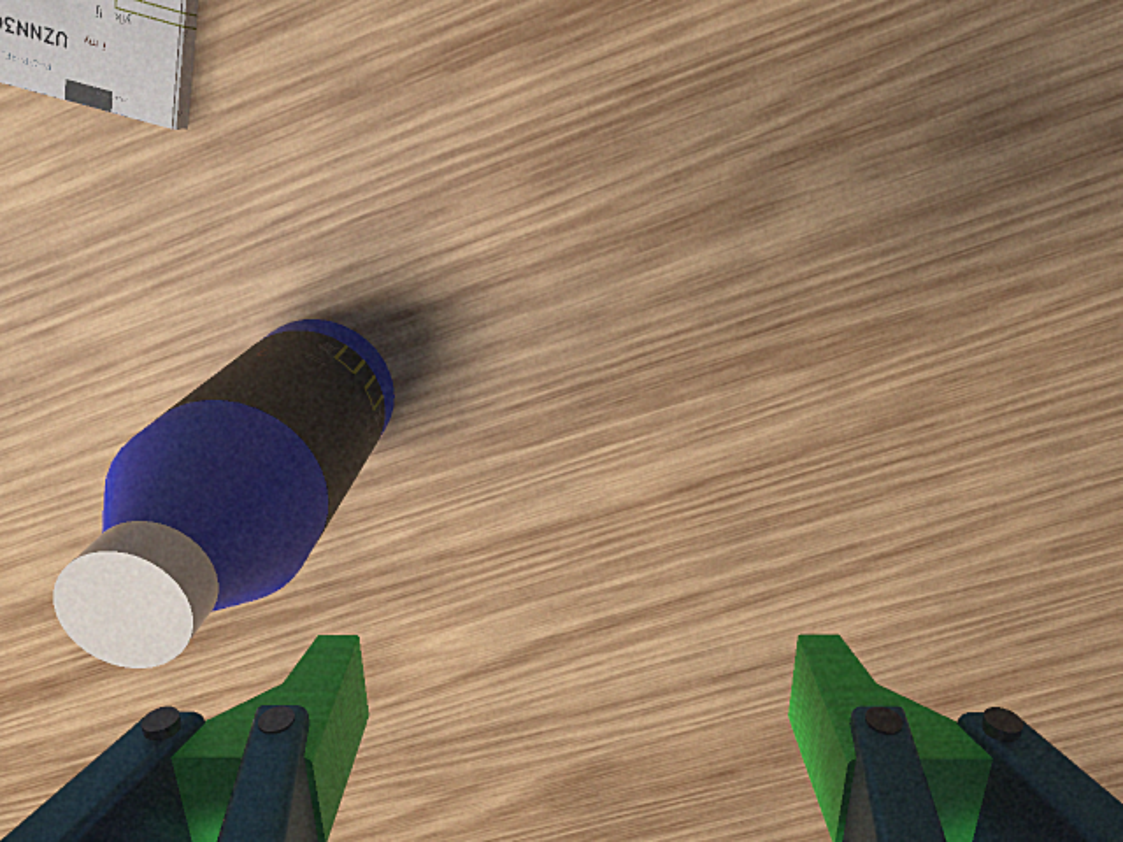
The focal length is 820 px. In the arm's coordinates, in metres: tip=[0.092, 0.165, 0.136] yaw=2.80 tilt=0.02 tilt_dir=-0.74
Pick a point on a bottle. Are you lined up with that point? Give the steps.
Bottle: pixel (225, 492)
Spot straight below the gripper: (584, 346)
Gap right in the picture: about -0.085 m
Gap up in the picture: about -0.003 m
Picture right, in the arm's axes = (cos(yaw), sin(yaw)) = (cos(2.80), sin(2.80)) = (-0.942, 0.335)
Picture up, in the arm's axes = (-sin(yaw), cos(yaw)) = (-0.335, -0.942)
Move = gap right * picture right + gap up * picture up = -0.085 * (-0.942, 0.335) + (-0.003) * (-0.335, -0.942) = (0.081, -0.026) m
Goal = tip + move = (0.092, 0.165) + (0.081, -0.026) = (0.173, 0.139) m
Distance to move = sqrt(0.081^2 + (-0.026)^2) = 0.085 m
Lined up (within 0.02 m)? 0.085 >= 0.02, so no
